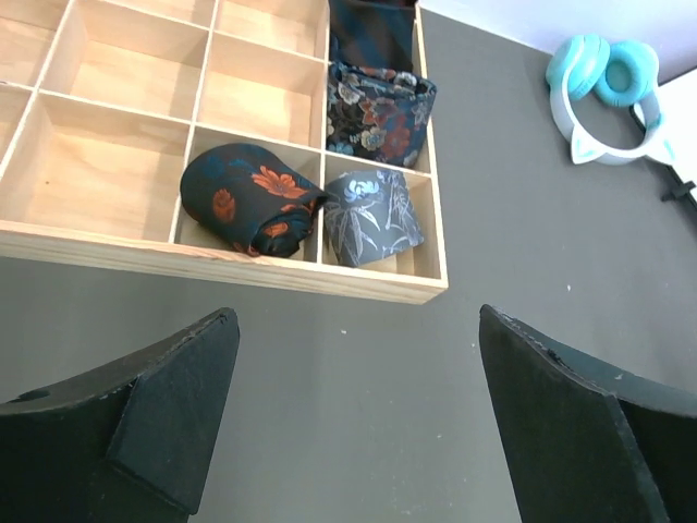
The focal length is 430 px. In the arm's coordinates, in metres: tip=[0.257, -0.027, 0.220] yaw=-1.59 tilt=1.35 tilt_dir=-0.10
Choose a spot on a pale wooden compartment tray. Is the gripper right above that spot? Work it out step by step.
Pale wooden compartment tray: pixel (218, 265)
Where the gripper would land: (268, 401)
Offset right in the picture ≈ -0.052 m
Offset up in the picture ≈ 0.089 m
Picture right, in the arm's axes = (cos(yaw), sin(yaw)) = (cos(-1.59), sin(-1.59)) = (-0.019, -1.000)
Picture up, in the arm's axes = (-sin(yaw), cos(yaw)) = (1.000, -0.019)
Move = offset right × picture right + offset up × picture up = -0.052 × (-0.019, -1.000) + 0.089 × (1.000, -0.019) = (0.090, 0.050) m
Goal = tip + move = (0.257, -0.027) + (0.090, 0.050) = (0.347, 0.023) m
Distance to move = √(0.090² + 0.050²) = 0.103 m
Lined up (within 0.02 m)? 0.103 ≥ 0.02, so no
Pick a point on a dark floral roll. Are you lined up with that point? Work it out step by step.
Dark floral roll: pixel (379, 114)
Where the gripper would land: (268, 401)
Offset right in the picture ≈ 0.062 m
Offset up in the picture ≈ 0.233 m
Picture right, in the arm's axes = (cos(yaw), sin(yaw)) = (cos(-1.59), sin(-1.59)) = (-0.019, -1.000)
Picture up, in the arm's axes = (-sin(yaw), cos(yaw)) = (1.000, -0.019)
Move = offset right × picture right + offset up × picture up = 0.062 × (-0.019, -1.000) + 0.233 × (1.000, -0.019) = (0.232, -0.066) m
Goal = tip + move = (0.257, -0.027) + (0.232, -0.066) = (0.489, -0.093) m
Distance to move = √(0.232² + (-0.066)²) = 0.241 m
Lined up (within 0.02 m)? 0.241 ≥ 0.02, so no
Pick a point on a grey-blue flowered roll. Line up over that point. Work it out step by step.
Grey-blue flowered roll: pixel (373, 215)
Where the gripper would land: (268, 401)
Offset right in the picture ≈ 0.056 m
Offset up in the picture ≈ 0.131 m
Picture right, in the arm's axes = (cos(yaw), sin(yaw)) = (cos(-1.59), sin(-1.59)) = (-0.019, -1.000)
Picture up, in the arm's axes = (-sin(yaw), cos(yaw)) = (1.000, -0.019)
Move = offset right × picture right + offset up × picture up = 0.056 × (-0.019, -1.000) + 0.131 × (1.000, -0.019) = (0.130, -0.058) m
Goal = tip + move = (0.257, -0.027) + (0.130, -0.058) = (0.387, -0.085) m
Distance to move = √(0.130² + (-0.058)²) = 0.142 m
Lined up before the move (within 0.02 m)? 0.142 ≥ 0.02, so no
